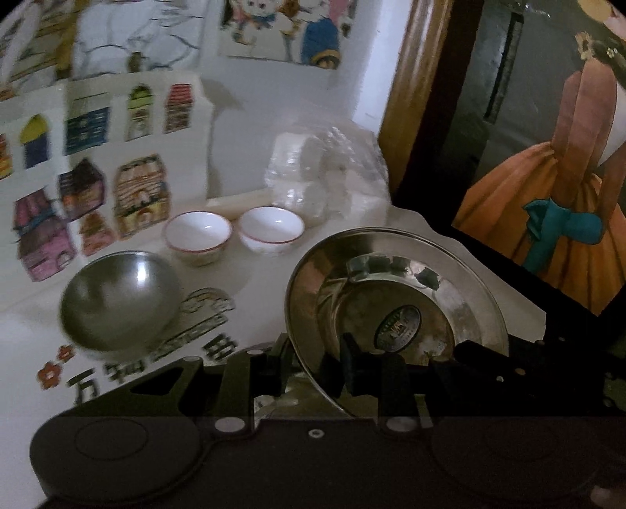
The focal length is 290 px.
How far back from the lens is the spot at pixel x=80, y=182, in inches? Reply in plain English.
The z-distance from the camera to the spot at pixel x=80, y=182 is 9.3 in.

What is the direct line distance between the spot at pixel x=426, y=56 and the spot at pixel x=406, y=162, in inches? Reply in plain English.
The spot at pixel x=406, y=162 lies at a distance from the spot at pixel x=426, y=56 of about 8.6 in.

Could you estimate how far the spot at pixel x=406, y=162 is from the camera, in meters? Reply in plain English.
The camera sees the spot at pixel x=406, y=162 at a depth of 0.530 m.

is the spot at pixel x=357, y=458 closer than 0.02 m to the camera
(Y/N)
N

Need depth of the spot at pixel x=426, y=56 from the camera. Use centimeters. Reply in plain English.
The depth of the spot at pixel x=426, y=56 is 39.5 cm.

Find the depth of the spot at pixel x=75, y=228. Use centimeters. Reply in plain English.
The distance from the camera to the spot at pixel x=75, y=228 is 25.6 cm.

